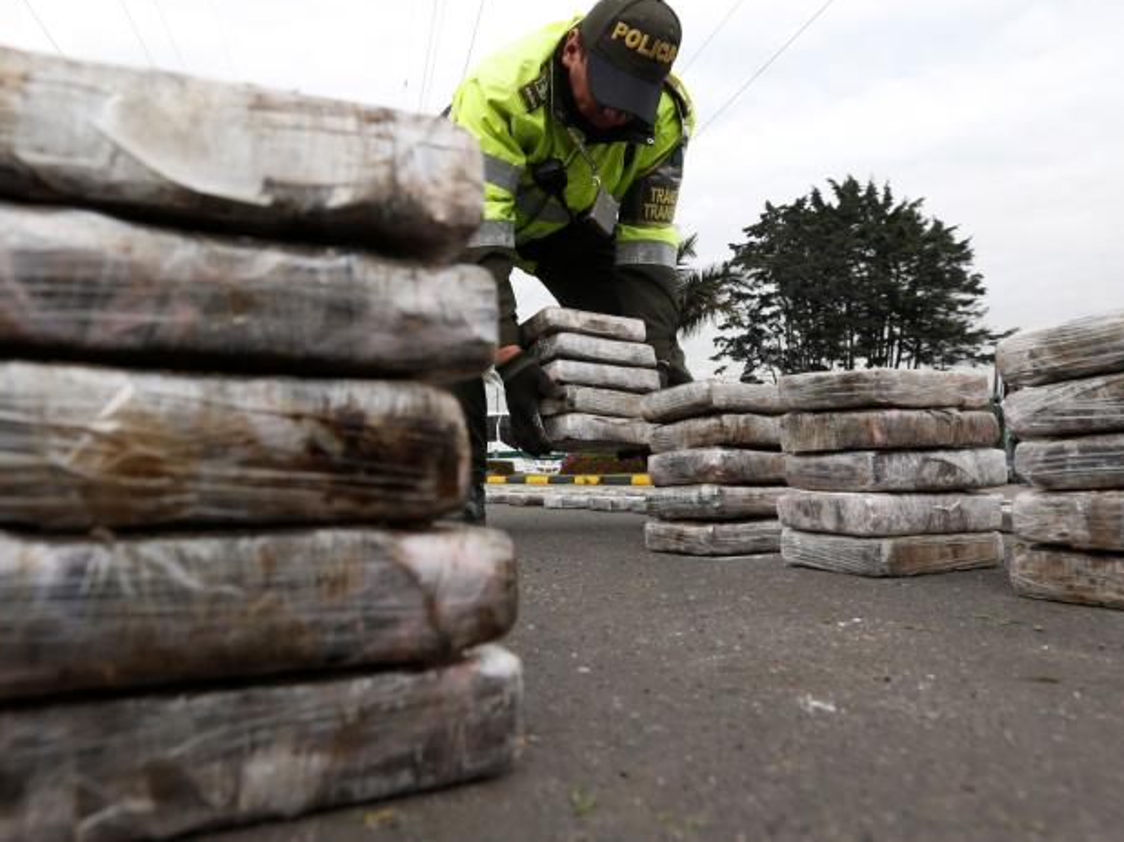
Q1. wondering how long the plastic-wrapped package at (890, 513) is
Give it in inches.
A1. I'd guess 9.2 inches.

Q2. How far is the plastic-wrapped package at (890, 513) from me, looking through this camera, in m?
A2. The depth is 0.973 metres.

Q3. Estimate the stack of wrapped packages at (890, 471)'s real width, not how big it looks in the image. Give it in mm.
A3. 225 millimetres or so.

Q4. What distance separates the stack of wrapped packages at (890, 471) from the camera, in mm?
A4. Roughly 976 millimetres from the viewpoint.

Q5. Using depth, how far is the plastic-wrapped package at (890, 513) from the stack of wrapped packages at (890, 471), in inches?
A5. Straight line: 1.7 inches.

